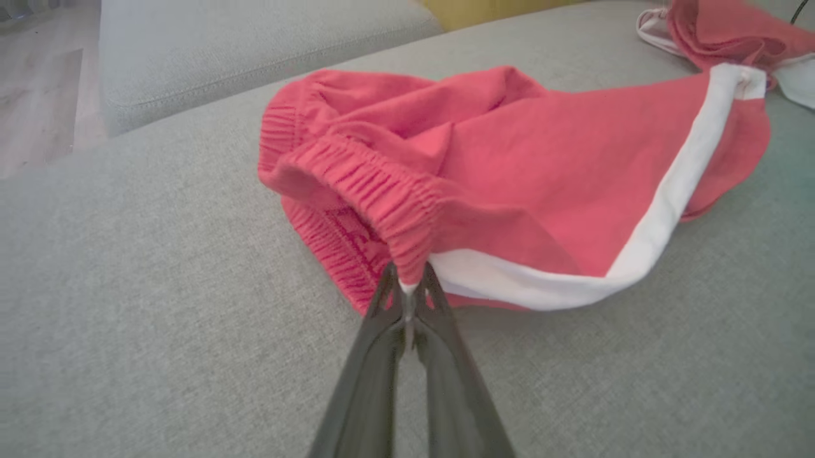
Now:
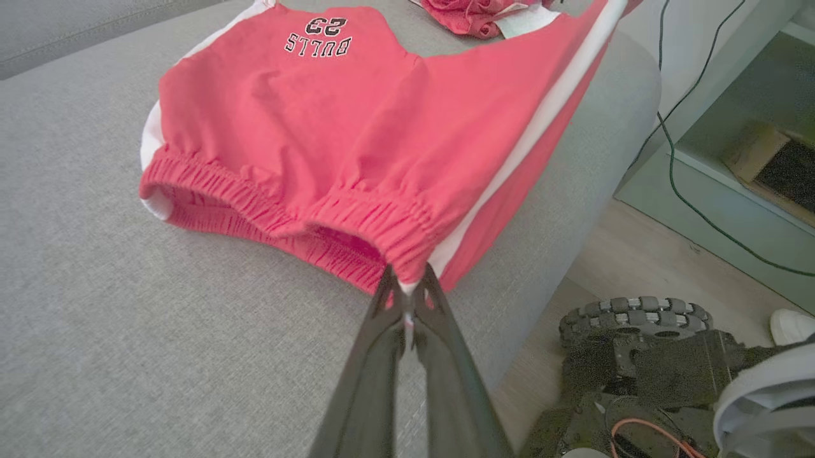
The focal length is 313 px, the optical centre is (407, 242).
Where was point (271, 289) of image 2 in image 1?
[579, 435]
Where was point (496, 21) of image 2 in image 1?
[773, 72]
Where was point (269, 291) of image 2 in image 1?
[577, 437]
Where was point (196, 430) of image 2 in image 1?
out of view
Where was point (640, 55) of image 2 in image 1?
out of view
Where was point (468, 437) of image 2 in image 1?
on the gripper
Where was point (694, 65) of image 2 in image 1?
out of view
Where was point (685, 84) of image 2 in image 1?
out of view
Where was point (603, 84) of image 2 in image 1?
out of view
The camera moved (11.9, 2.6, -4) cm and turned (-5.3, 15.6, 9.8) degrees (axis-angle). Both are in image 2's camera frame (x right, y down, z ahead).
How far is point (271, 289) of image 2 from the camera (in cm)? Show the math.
Same point in image 1: (579, 435)
Lens distortion: small
Without the rotation = (579, 435) rotated by (5.3, -15.6, -9.8) degrees = (498, 359)
Shift in x = 498 − 271 = 227 px
Pixels from centre = 498 − 407 = 91 px
Depth = (focal length × move right − pixels from centre × move ahead) / shift = (313 × 11.9 − 91 × (-4)) / 227 = (3724.7 − (-364)) / 227 = 4088.7 / 227 = 18.0 cm
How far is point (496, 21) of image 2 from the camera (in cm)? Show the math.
Same point in image 1: (773, 72)
Lens distortion: too large to triangulate
Depth by eye ≈ 35.7 cm
